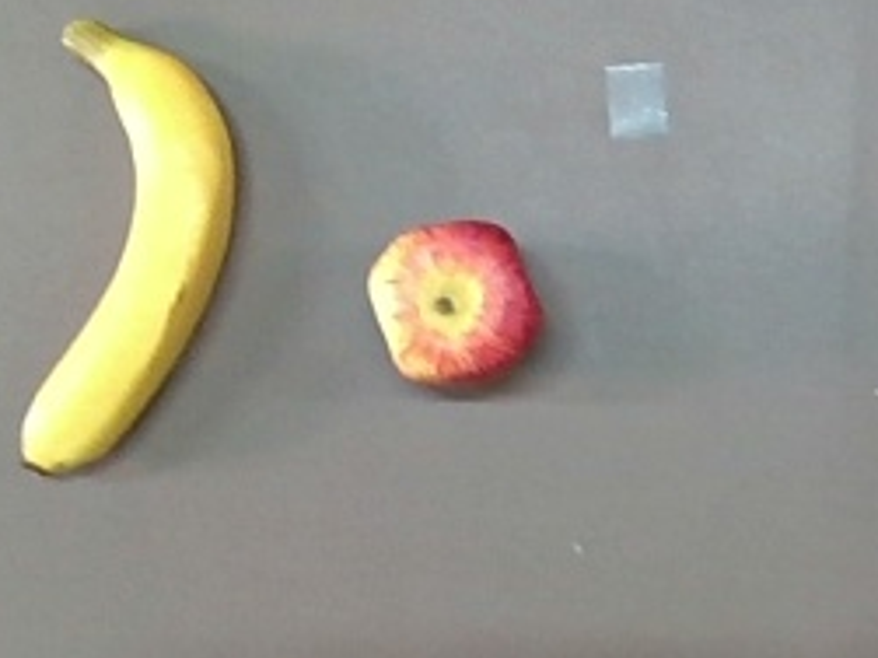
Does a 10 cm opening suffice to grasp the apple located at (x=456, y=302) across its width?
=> yes
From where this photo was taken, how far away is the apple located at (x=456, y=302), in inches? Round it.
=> 21 in
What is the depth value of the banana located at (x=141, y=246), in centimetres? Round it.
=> 55 cm
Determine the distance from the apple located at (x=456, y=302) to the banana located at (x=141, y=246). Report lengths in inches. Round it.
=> 5 in
